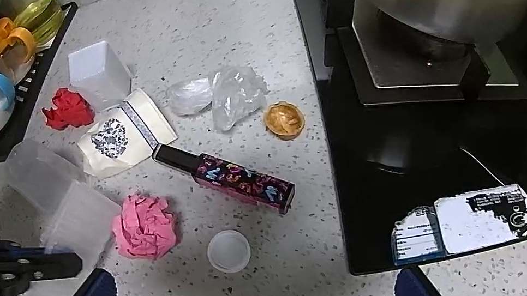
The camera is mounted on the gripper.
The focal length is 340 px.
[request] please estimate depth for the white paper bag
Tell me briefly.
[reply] Roughly 29.5 centimeters.
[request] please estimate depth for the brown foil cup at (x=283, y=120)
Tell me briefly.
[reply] Roughly 30.0 centimeters.
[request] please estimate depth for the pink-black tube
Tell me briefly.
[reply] Roughly 26.1 centimeters.
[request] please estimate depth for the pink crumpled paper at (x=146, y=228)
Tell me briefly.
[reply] Roughly 24.9 centimeters.
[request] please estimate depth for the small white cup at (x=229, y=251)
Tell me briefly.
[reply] Roughly 25.4 centimeters.
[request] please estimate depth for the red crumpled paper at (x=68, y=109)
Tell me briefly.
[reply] Roughly 31.5 centimeters.
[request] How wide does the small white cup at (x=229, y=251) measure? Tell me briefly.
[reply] Approximately 3.4 centimeters.
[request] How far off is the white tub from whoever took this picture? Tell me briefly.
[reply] About 28.1 centimeters from the camera.
